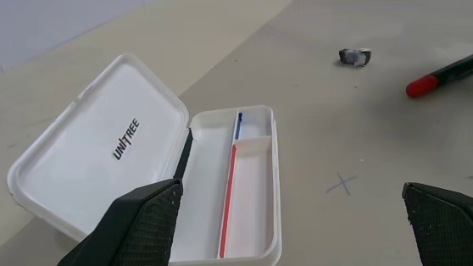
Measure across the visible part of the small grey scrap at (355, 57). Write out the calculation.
Actual span ≈ 3.8 cm
Edge pixels: (340, 57), (370, 57)
Span in pixels = 370 - 340 = 30 px
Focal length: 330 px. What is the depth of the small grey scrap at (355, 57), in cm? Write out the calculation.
Distance from the camera = focal length · actual span / span in pixels = 330 · 3.8 / 30 = 41.8 cm
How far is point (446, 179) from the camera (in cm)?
25.9
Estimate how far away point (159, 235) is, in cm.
8.3
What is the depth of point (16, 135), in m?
0.405
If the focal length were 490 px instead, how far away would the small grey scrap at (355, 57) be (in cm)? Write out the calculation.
Distance from the camera = focal length · actual span / span in pixels = 490 · 3.8 / 30 = 62.1 cm
